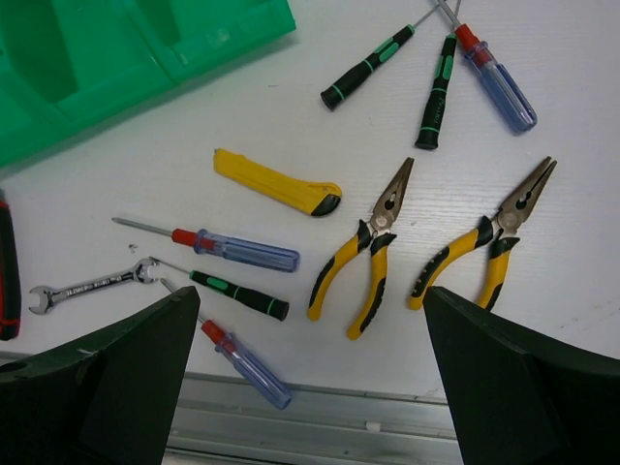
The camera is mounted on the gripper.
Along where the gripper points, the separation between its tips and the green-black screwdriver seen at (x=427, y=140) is 188 millimetres.
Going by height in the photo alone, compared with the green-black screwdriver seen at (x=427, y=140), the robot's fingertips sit lower.
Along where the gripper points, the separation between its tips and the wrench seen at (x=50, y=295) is 131 millimetres.
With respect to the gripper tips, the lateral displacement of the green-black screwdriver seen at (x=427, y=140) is 98 millimetres to the right.
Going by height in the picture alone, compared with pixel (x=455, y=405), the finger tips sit higher.
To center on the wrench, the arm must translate left.
